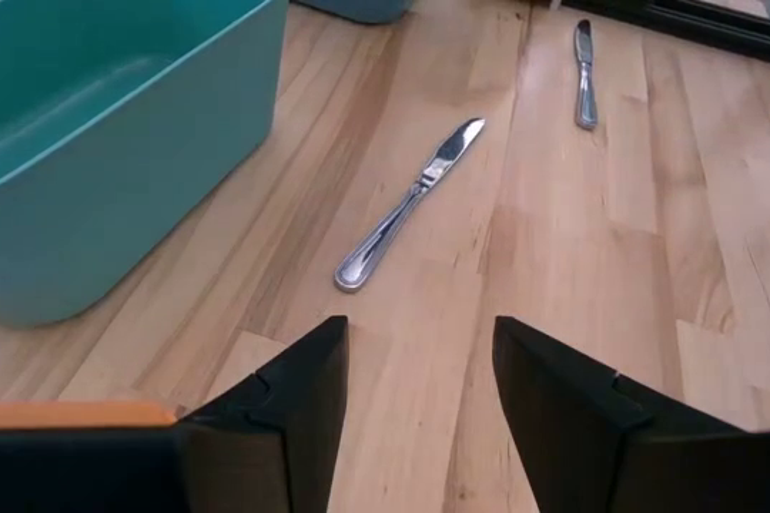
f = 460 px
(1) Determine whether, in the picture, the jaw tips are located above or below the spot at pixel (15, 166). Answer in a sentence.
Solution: In the picture, the jaw tips are below the spot at pixel (15, 166).
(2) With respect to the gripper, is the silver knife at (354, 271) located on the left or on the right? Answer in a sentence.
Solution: The lateral correction needed for the silver knife at (354, 271) is to the left.
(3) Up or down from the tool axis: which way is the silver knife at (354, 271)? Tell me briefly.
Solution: Shift down.
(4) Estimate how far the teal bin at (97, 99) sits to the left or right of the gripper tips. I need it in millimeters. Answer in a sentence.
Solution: The arm's lateral step to align the jaws with the teal bin at (97, 99) is 231 millimeters left.
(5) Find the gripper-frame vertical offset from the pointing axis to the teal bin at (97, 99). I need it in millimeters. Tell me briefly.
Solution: You'd move 53 millimeters up.
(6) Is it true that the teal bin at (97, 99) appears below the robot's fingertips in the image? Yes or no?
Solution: No.
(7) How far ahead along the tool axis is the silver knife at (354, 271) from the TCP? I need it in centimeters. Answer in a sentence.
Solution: Ignoring sideways offset, the silver knife at (354, 271) is ahead of the fingertips along the tool axis by 17.9 centimeters.
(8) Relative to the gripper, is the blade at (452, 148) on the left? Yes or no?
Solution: No
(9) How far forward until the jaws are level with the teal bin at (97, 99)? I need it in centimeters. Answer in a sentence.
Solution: The approach-axis offset between the TCP and the teal bin at (97, 99) is 27.9 centimeters.
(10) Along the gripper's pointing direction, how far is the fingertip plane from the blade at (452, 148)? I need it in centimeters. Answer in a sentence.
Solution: The approach-axis offset between the TCP and the blade at (452, 148) is 29.1 centimeters.
